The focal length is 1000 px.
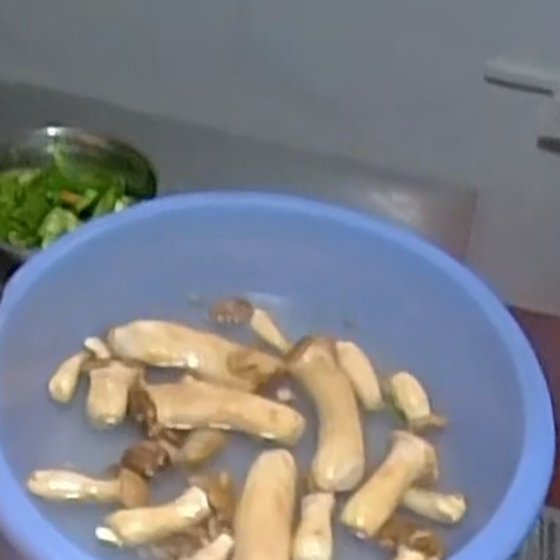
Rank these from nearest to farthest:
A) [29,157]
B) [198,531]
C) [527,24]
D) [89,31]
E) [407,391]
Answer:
1. [198,531]
2. [407,391]
3. [29,157]
4. [527,24]
5. [89,31]

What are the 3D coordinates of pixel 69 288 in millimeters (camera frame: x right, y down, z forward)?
(-156, 7, 729)

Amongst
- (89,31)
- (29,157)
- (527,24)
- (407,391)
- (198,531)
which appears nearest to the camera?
(198,531)

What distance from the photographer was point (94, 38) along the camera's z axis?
1645 millimetres

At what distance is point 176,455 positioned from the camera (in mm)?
698

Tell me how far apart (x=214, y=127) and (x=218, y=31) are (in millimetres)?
376

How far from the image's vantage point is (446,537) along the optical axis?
2.249 ft

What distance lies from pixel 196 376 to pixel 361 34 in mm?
889

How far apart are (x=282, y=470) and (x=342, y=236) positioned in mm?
185

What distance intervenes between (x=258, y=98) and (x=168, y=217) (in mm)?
1044

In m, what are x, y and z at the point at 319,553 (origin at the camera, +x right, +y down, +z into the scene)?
(0.025, 0.177, 0.655)

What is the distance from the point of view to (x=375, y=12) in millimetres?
1416

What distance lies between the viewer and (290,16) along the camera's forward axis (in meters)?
1.504

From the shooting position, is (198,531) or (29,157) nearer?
(198,531)

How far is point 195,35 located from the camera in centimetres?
159.2

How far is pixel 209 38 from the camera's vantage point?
1616 millimetres

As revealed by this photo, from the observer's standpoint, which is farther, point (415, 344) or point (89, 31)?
point (89, 31)

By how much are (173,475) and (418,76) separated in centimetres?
104.5

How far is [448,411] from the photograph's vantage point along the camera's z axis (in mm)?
764

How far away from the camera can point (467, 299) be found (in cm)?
71.4

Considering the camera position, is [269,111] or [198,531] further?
[269,111]

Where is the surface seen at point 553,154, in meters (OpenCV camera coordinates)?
(0.413, -0.191, 1.543)

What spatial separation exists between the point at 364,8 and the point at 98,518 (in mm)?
940
